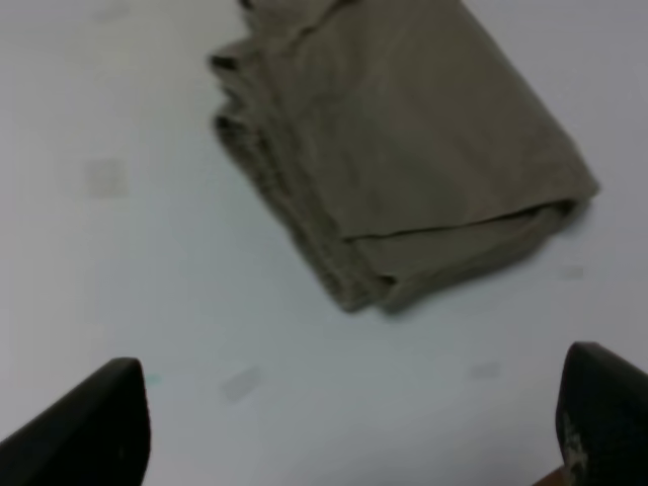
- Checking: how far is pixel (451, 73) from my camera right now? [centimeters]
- 48.7 cm
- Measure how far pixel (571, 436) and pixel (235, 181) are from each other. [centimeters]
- 34.5 cm
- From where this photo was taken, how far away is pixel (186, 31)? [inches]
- 18.2 in
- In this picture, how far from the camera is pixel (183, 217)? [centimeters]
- 40.4 cm
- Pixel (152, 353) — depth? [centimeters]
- 36.5 cm
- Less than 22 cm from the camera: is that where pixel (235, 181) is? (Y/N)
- N
